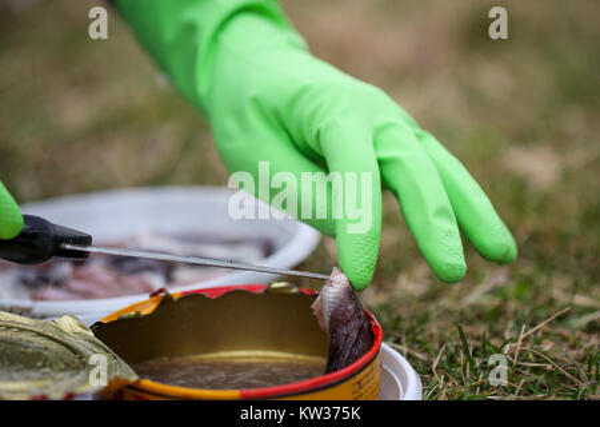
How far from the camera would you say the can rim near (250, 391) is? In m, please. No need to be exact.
about 0.31 m
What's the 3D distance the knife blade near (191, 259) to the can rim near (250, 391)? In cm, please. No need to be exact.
about 7 cm
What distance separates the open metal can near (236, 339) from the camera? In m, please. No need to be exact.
about 0.39 m
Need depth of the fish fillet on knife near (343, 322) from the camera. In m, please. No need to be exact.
about 0.34 m
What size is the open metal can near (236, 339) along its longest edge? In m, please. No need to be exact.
about 0.11 m
